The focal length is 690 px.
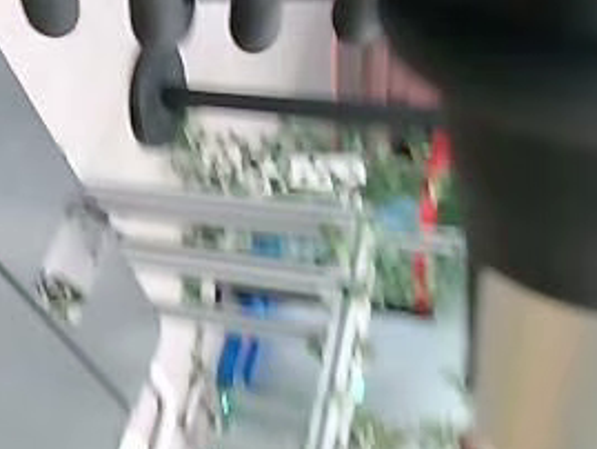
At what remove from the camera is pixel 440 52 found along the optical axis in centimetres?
6.9

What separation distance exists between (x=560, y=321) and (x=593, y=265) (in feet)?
0.041

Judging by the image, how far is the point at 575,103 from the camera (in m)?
0.063

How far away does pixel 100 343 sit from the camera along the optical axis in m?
0.694

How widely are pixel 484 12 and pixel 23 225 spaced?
541mm

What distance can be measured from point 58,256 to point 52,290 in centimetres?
3.0

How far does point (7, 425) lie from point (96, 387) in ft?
0.473

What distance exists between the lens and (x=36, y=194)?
561 mm

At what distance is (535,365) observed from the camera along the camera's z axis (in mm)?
99

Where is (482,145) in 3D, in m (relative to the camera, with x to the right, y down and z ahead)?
(0.020, -0.008, 0.078)

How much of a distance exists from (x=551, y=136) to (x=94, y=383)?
2.242 ft

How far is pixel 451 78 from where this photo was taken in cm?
7.0

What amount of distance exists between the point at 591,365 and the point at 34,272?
54.2 cm

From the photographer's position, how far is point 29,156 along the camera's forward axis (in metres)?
0.550

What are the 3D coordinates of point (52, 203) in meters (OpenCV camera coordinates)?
(-0.213, -0.018, 0.585)

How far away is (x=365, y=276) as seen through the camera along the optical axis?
1130 millimetres

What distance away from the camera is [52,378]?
61.1 cm

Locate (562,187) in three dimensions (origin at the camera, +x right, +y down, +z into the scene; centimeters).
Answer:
(2.7, -0.4, 7.4)
